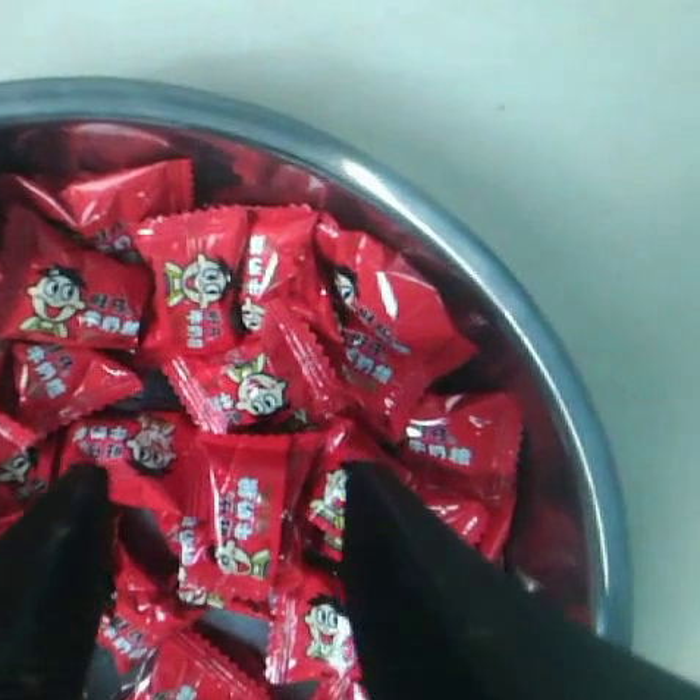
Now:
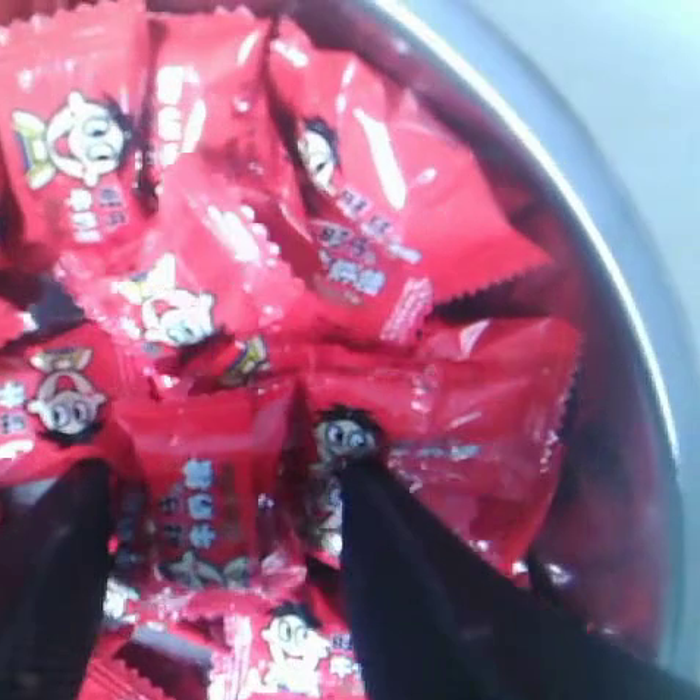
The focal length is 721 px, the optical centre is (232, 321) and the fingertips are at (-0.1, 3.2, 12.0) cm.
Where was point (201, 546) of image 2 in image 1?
[241, 538]
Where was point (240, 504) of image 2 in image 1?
[273, 512]
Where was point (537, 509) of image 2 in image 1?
[502, 523]
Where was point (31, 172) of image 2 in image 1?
[170, 296]
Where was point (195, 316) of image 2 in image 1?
[273, 393]
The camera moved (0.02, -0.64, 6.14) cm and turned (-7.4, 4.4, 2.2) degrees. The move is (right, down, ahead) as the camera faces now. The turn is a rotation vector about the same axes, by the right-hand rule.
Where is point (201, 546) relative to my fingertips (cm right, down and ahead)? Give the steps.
Same point in image 1: (241, 538)
Lens distortion: small
Corrected for the turn = (241, 538) rotated by (7.4, -4.4, -2.2) degrees = (192, 441)
Shift in y = 441 - 546 = -105 px
Pixels from centre = 441 - 321 = 120 px
Depth = (focal length × move down - pixels from centre × move ahead) / shift = (721 × (-0.64) - 120 × 6.14) / (-105) = (-461.44 - 736.8) / (-105) = -1198.24 / (-105) = 11.4 cm
Right of the camera = (x - centre x) × depth / focal length = (201 - 232) × 11.4 / 721 = -0.5 cm
Down from the camera = (y - centre y) × depth / focal length = (546 - 321) × 11.4 / 721 = 3.6 cm
Offset = (right, down, depth) - fingertips = (-0.5, 3.6, 11.4) - (-0.1, 3.2, 12.0) = (-0.4, 0.4, -0.6) cm
Would closing now pinch that exact spot? yes
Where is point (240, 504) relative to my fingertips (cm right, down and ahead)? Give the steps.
Same point in image 1: (273, 512)
Lens distortion: small
Corrected for the turn = (273, 512) rotated by (7.4, -4.4, -2.2) degrees = (223, 414)
Shift in y = 414 - 504 = -90 px
Pixels from centre = 414 - 321 = 93 px
Depth = (focal length × move down - pixels from centre × move ahead) / shift = (721 × (-0.64) - 93 × 6.14) / (-90) = (-461.44 - 571.02) / (-90) = -1032.46 / (-90) = 11.5 cm
Right of the camera = (x - centre x) × depth / focal length = (240 - 232) × 11.5 / 721 = 0.1 cm
Down from the camera = (y - centre y) × depth / focal length = (504 - 321) × 11.5 / 721 = 2.9 cm
Offset = (right, down, depth) - fingertips = (0.1, 2.9, 11.5) - (-0.1, 3.2, 12.0) = (0.2, -0.3, -0.5) cm
Would closing now pinch that exact spot? yes
